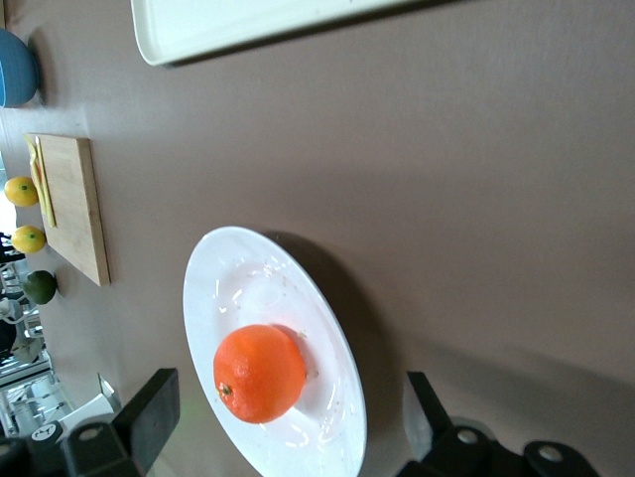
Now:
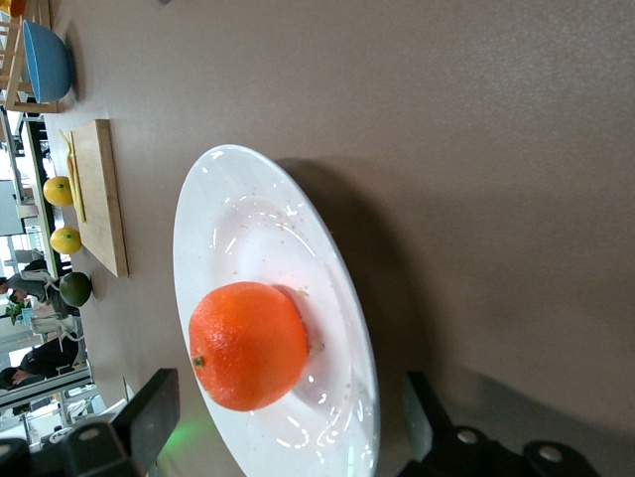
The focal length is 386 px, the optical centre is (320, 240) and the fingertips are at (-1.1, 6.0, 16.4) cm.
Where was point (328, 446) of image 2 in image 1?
[324, 444]
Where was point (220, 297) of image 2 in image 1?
[242, 342]
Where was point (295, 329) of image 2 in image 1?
[296, 362]
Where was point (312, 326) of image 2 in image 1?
[308, 359]
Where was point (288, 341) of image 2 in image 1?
[293, 372]
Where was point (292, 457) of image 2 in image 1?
[296, 454]
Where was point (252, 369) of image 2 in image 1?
[269, 395]
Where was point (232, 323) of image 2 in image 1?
[254, 363]
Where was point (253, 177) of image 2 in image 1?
[257, 249]
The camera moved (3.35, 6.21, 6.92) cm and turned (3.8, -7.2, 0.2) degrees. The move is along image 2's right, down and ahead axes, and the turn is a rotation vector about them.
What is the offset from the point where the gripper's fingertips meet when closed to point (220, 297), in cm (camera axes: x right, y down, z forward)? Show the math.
Same point in image 1: (242, 342)
Lens distortion: small
Corrected for the turn = (242, 342) rotated by (-3.8, 7.2, -0.2) degrees = (291, 368)
Shift in x = 291 - 220 = 71 px
Pixels from centre = 291 - 320 = -29 px
Depth = (focal length * move right - pixels from centre * move ahead) / shift = (386 * 3.35 - (-29) * 6.92) / 71 = (1293.1 - (-200.68)) / 71 = 1493.78 / 71 = 21.0 cm
Right of the camera = (x - centre x) * depth / focal length = (220 - 320) * 21.0 / 386 = -5.4 cm
Down from the camera = (y - centre y) * depth / focal length = (297 - 240) * 21.0 / 386 = 3.1 cm
From the fingertips = (right, down, depth) - fingertips = (-5.4, 3.1, 21.0) - (-1.1, 6.0, 16.4) = (-4.3, -2.9, 4.6) cm
Between the fingers? no
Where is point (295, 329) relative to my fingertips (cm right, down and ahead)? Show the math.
Same point in image 1: (296, 362)
Lens distortion: small
Corrected for the turn = (296, 362) rotated by (-3.8, 7.2, -0.2) degrees = (345, 391)
Shift in y = 391 - 329 = 62 px
Pixels from centre = 391 - 240 = 151 px
Depth = (focal length * move down - pixels from centre * move ahead) / shift = (386 * 6.21 - 151 * 6.92) / 62 = (2397.06 - 1044.92) / 62 = 1352.14 / 62 = 21.8 cm
Right of the camera = (x - centre x) * depth / focal length = (295 - 320) * 21.8 / 386 = -1.4 cm
Down from the camera = (y - centre y) * depth / focal length = (329 - 240) * 21.8 / 386 = 5.0 cm
From the fingertips = (right, down, depth) - fingertips = (-1.4, 5.0, 21.8) - (-1.1, 6.0, 16.4) = (-0.3, -1.0, 5.4) cm
Between the fingers? no
